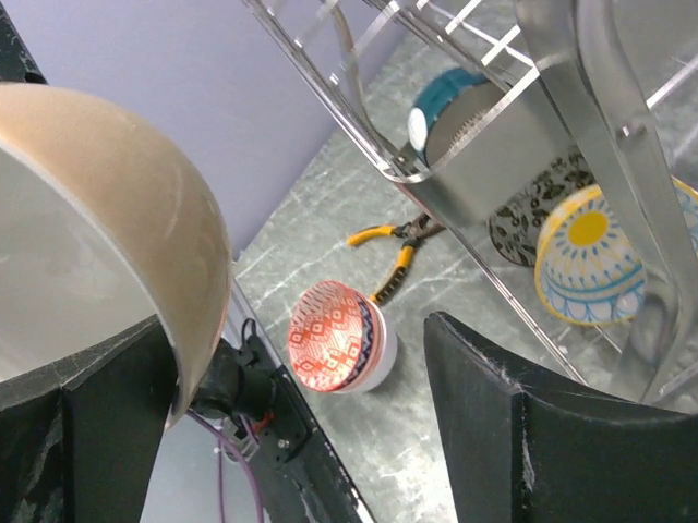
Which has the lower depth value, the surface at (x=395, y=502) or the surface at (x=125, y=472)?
The surface at (x=125, y=472), by the look of it.
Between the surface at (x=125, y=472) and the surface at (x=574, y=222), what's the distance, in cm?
About 32.9 cm, straight-line.
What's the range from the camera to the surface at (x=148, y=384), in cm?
That's 11.3 cm.
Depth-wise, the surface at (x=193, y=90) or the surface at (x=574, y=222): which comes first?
Going with the surface at (x=574, y=222).
